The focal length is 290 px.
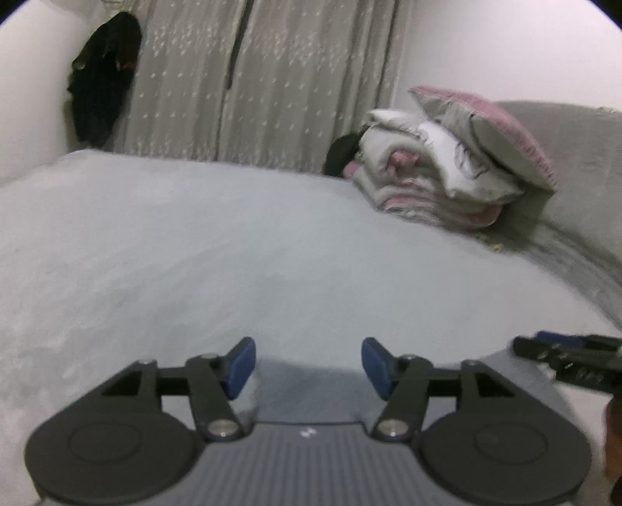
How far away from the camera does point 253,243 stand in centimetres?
46.2

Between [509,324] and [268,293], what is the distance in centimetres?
37.0

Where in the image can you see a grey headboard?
(583, 156)

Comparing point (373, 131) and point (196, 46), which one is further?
point (196, 46)

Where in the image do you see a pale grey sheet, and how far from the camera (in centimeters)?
(233, 253), 41.4 centimeters

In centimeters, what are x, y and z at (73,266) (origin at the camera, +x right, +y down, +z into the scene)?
(-30.7, -0.9, 28.5)

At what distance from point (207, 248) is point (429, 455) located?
1.354 ft

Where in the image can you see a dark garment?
(103, 78)

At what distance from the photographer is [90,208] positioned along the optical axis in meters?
0.476

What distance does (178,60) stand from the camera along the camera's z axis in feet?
5.491

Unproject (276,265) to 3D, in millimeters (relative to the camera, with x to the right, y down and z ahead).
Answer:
(-46, -10, 406)

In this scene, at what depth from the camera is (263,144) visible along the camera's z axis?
2.154m

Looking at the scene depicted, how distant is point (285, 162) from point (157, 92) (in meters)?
1.265

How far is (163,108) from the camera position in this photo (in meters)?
1.836

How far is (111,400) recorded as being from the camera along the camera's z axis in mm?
60

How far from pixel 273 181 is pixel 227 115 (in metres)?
1.420

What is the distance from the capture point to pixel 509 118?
608 millimetres

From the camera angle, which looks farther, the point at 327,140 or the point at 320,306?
the point at 327,140

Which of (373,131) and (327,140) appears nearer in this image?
(373,131)

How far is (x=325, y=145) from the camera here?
2228 millimetres
